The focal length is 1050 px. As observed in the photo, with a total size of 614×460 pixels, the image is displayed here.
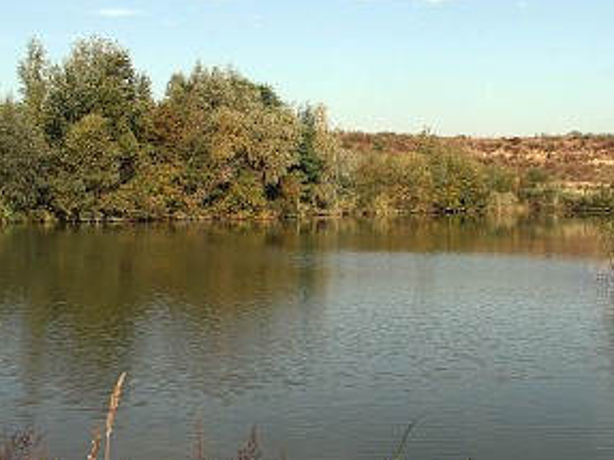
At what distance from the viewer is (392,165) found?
188ft

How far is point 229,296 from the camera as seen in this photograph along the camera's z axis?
19.9m

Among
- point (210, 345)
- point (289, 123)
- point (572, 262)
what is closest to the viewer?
point (210, 345)

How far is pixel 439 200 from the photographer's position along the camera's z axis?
58712 millimetres

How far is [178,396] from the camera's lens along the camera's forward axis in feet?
36.4

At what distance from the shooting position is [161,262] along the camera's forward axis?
1056 inches

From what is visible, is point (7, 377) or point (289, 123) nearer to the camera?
point (7, 377)

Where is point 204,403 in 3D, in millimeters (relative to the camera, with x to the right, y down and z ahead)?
(-1054, 1781, 10821)

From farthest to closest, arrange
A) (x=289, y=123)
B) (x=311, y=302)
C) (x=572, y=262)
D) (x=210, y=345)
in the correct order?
(x=289, y=123) → (x=572, y=262) → (x=311, y=302) → (x=210, y=345)

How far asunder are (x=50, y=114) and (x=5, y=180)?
608 centimetres

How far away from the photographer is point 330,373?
12702mm

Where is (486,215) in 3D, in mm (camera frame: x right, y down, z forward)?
(9905, -822, 58046)

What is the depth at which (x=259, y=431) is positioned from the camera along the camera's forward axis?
9.78 metres

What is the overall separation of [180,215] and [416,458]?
4029cm

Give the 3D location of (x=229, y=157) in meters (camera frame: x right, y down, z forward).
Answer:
(-3.54, -3.35, 48.59)

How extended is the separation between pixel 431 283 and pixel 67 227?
2233 cm

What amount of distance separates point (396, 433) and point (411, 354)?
4.42m

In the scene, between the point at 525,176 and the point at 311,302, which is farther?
the point at 525,176

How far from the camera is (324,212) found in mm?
53503

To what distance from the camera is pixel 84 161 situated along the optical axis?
46.0m

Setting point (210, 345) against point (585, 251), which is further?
point (585, 251)

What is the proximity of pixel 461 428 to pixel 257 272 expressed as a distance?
48.6 feet

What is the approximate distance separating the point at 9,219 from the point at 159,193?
283 inches
